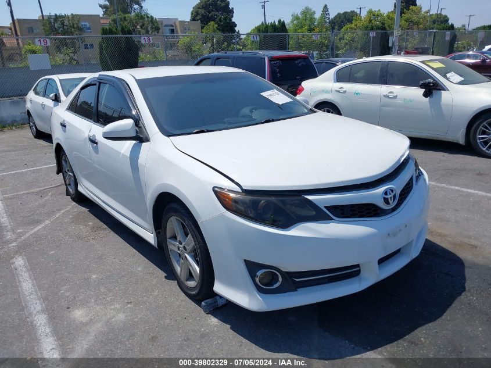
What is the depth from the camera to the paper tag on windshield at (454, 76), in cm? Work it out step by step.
Opposite edges: (447, 73), (460, 81)
True size parallel to the image plane ≈ 26.0 cm
Size in the image = sqrt((460 - 447)^2 + (81 - 73)^2) = 15 px
Focal length ≈ 440 px
Depth = focal length * true size / size in the image = 440 * 26.0 / 15 = 762.7 cm
